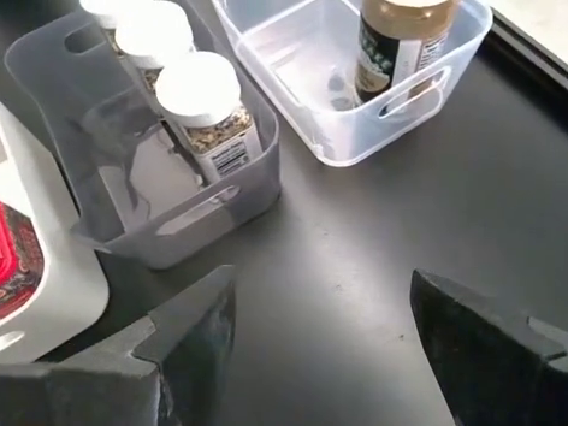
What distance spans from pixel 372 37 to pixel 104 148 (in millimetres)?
246

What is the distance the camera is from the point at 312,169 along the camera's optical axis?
32.3cm

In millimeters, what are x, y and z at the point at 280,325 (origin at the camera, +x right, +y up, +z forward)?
(-2, -78, 275)

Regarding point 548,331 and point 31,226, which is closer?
point 548,331

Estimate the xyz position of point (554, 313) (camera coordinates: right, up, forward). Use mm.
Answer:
(178, -66, 255)

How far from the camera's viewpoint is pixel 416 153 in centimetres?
31.7

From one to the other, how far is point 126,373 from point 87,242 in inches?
7.78

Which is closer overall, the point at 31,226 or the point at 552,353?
the point at 552,353

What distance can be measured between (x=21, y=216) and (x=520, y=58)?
16.07 inches

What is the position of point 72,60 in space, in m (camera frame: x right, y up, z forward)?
(-0.175, 0.126, 0.330)

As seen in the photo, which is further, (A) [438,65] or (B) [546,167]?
(B) [546,167]

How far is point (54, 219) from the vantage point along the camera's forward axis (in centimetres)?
27.3

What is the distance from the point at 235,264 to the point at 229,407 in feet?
0.32

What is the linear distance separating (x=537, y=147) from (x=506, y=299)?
12.7 cm

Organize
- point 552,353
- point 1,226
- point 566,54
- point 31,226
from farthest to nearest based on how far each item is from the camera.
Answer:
1. point 566,54
2. point 31,226
3. point 1,226
4. point 552,353

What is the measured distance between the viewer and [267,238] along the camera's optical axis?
0.30m

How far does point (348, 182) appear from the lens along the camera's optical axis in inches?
12.37

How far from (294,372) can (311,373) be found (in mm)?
11

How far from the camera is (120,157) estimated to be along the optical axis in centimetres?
34.9

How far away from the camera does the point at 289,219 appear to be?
0.31 m

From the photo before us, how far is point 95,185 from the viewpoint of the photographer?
1.100 feet

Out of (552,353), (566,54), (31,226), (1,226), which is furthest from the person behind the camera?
(566,54)

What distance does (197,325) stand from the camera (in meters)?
0.08
